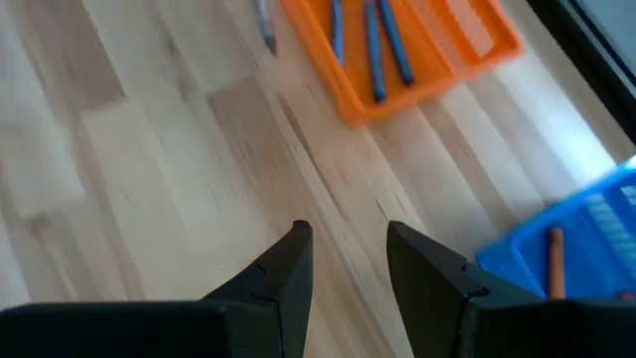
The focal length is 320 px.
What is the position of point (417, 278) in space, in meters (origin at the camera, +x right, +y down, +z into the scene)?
(0.023, 0.025, 0.080)

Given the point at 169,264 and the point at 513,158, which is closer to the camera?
the point at 169,264

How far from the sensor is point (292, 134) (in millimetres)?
219

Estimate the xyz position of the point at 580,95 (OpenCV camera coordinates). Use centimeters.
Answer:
(20.6, -6.6, 25.6)

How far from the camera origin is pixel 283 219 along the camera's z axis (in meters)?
0.204

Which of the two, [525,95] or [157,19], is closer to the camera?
[157,19]

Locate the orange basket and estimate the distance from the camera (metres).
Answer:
(422, 42), 0.244 metres

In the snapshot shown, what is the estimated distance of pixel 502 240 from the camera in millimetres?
218

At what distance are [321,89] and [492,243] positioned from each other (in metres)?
0.159

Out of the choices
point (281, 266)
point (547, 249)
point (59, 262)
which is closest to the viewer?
point (281, 266)

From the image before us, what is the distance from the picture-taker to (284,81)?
0.746ft

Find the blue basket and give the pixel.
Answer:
(575, 248)

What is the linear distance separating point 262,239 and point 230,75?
115 mm

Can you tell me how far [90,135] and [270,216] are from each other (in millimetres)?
125

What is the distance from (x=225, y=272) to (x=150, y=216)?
2.25 inches

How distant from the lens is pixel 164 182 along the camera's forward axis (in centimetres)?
20.0

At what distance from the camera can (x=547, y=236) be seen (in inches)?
8.56

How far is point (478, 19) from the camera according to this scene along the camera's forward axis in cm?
20.3

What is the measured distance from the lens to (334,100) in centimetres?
22.6
